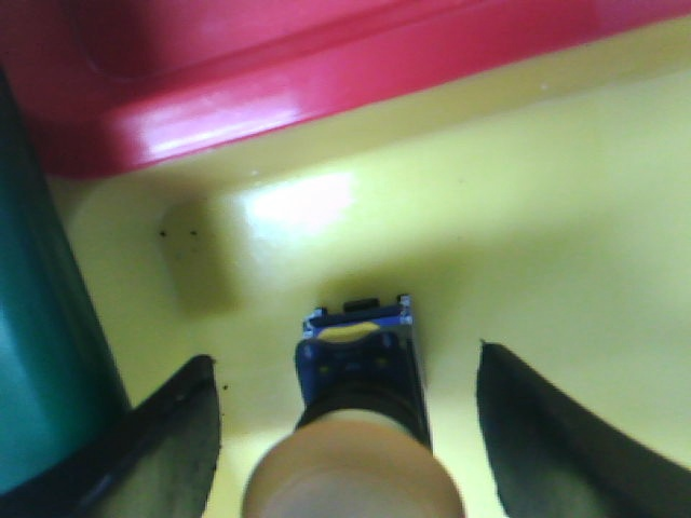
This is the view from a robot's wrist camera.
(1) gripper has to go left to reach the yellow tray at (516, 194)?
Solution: nope
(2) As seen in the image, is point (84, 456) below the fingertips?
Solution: Yep.
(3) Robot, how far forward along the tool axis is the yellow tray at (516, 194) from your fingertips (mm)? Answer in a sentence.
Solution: The gripper's remaining advance to be level with the yellow tray at (516, 194) is 48 millimetres.
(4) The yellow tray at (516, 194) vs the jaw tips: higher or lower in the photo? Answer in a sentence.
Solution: The yellow tray at (516, 194) is higher in the photo.
